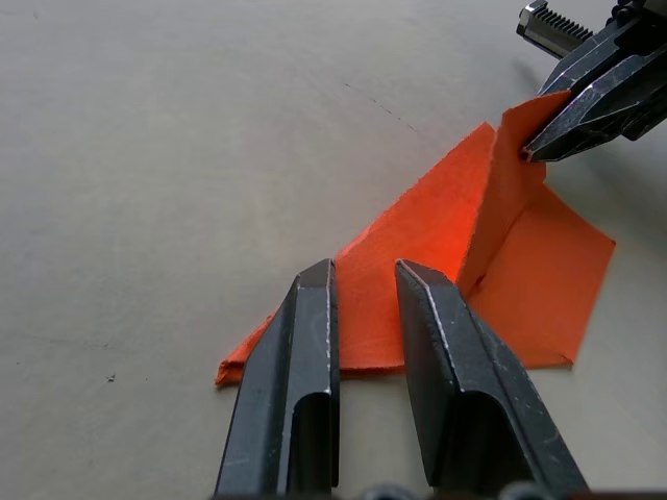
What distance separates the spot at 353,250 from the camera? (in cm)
Roughly 11.5 centimetres
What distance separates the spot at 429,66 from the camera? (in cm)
Roughly 19.2 centimetres
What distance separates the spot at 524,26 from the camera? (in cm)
Roughly 20.4 centimetres
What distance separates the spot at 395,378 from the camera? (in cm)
Roughly 9.4 centimetres
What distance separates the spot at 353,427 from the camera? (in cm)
Roughly 9.0 centimetres
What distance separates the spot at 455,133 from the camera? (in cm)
Roughly 16.7 centimetres
